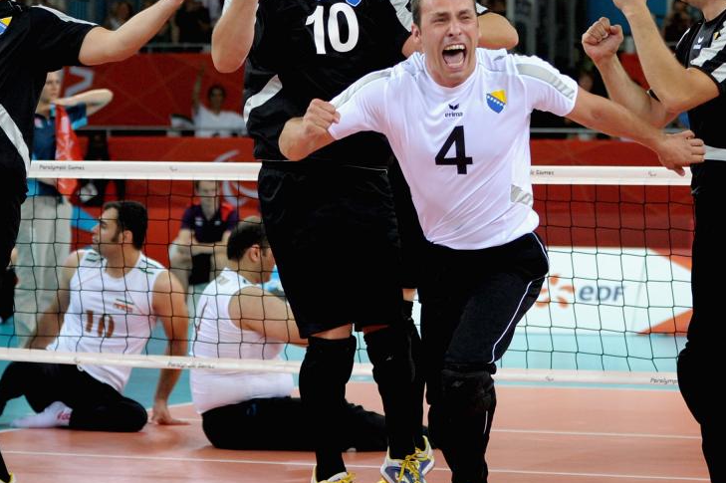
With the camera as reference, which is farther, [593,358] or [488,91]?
[593,358]

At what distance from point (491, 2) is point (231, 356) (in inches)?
379

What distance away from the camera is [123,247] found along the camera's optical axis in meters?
8.68

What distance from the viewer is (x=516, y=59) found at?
534cm

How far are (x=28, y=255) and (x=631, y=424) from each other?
16.7 feet

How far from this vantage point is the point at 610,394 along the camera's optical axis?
10.1m

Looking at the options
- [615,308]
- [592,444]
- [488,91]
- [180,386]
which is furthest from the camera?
[615,308]

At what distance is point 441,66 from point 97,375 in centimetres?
413

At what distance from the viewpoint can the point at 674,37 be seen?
635 inches

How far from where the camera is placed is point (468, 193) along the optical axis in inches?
205

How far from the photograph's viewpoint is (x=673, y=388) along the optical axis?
10211 millimetres

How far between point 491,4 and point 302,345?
34.0 feet

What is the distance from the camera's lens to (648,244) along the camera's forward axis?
13.5m

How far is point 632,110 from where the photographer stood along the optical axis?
5195mm

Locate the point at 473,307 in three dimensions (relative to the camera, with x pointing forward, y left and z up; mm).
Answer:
(5216, -403, -239)

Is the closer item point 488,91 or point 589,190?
point 488,91

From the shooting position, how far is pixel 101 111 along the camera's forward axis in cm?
1664

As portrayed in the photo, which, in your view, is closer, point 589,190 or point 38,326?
point 38,326

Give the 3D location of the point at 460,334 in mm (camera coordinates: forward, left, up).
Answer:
(5189, -354, -335)

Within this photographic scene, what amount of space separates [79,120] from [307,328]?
7.29 m

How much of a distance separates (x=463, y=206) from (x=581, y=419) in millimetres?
3978

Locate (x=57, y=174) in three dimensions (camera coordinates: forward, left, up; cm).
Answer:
(831, 176, 39)

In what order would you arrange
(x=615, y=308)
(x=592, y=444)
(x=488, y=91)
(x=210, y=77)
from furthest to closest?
(x=210, y=77)
(x=615, y=308)
(x=592, y=444)
(x=488, y=91)
